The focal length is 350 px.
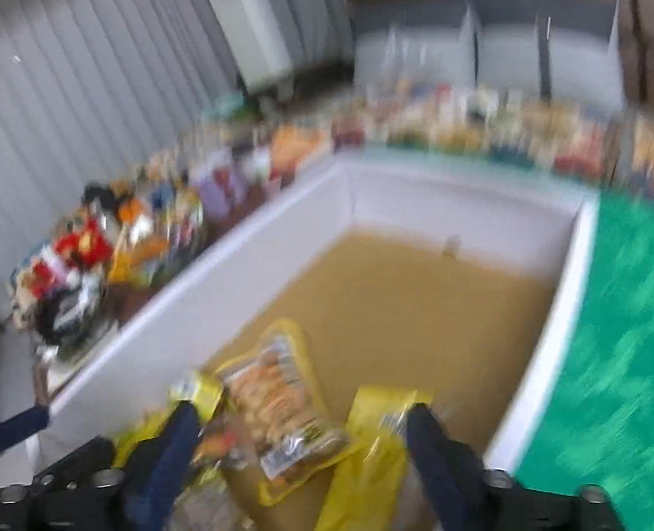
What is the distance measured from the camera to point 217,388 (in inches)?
11.76

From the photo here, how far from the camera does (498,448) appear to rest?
0.138 m

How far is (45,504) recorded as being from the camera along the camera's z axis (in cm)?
5.2

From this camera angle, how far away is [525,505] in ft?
0.201

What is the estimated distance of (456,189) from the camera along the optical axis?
36.8 cm

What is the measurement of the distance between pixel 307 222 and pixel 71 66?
2.785m

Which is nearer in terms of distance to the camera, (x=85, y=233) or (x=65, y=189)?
(x=85, y=233)

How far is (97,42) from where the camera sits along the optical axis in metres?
1.923

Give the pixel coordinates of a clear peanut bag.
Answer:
(281, 399)

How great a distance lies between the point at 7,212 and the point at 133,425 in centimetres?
272.4

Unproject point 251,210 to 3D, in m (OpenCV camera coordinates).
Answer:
(-0.171, -0.127, 0.797)

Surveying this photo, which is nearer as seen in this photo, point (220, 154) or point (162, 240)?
point (162, 240)

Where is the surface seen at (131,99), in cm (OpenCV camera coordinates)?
(-150.2, -138.7, 230.3)

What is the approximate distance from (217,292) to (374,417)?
0.693ft

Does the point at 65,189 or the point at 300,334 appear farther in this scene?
the point at 65,189

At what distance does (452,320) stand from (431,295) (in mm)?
40

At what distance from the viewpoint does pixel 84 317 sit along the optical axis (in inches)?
22.17

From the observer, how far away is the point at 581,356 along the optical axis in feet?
0.833
